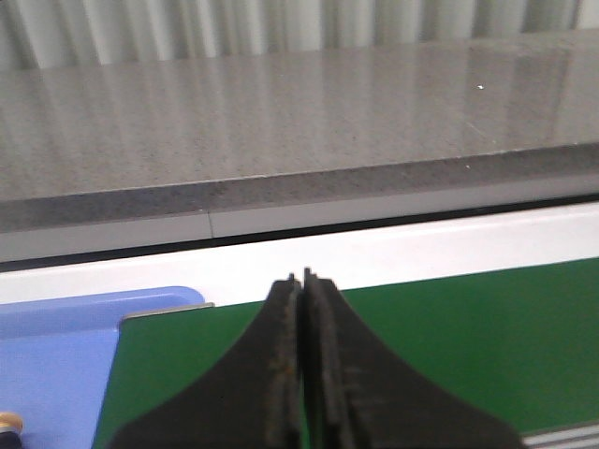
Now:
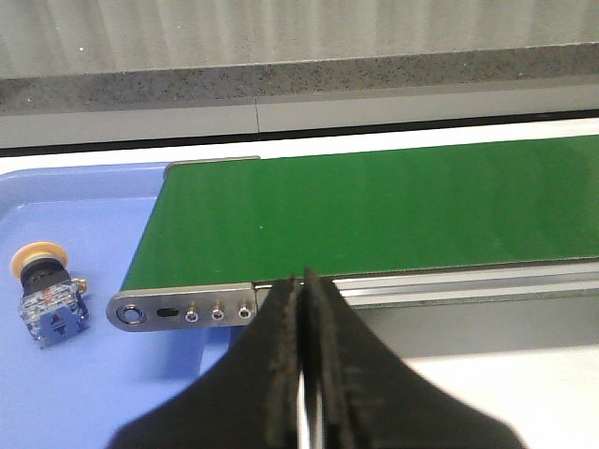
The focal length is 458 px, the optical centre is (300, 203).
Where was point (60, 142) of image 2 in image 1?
[8, 260]
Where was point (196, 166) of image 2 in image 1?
[149, 320]
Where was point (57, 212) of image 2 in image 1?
[7, 355]
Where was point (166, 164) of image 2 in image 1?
[119, 295]
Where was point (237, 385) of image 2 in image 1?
on the gripper
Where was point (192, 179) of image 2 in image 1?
[145, 337]
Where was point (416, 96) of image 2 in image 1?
[361, 200]
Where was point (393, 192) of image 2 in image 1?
hidden
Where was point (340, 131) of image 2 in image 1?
[292, 233]
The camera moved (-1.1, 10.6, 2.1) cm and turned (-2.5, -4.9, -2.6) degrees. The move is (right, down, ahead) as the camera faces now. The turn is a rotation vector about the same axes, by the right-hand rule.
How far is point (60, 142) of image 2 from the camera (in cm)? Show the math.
Match in image 1: (8, 260)
Lens distortion: small
With the camera's turn undone = (8, 260) rotated by (2.5, 4.9, 2.6) degrees = (60, 226)
Disparity in y = 226 − 142 = 84 px
Pixels from centre = 226 − 203 = 23 px
Depth = (focal length × move down − pixels from centre × move ahead) / disparity = (458 × 10.6 − 23 × 2.1) / 84 = (4854.8 − 48.3) / 84 = 4806.5 / 84 = 57.2 cm
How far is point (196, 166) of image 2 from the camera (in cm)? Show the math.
Match in image 1: (149, 320)
Lens distortion: small
With the camera's turn undone = (149, 320) rotated by (2.5, 4.9, 2.6) degrees = (188, 291)
Disparity in y = 291 − 166 = 125 px
Pixels from centre = 291 − 203 = 88 px
Depth = (focal length × move down − pixels from centre × move ahead) / disparity = (458 × 10.6 − 88 × 2.1) / 125 = (4854.8 − 184.8) / 125 = 4670 / 125 = 37.4 cm
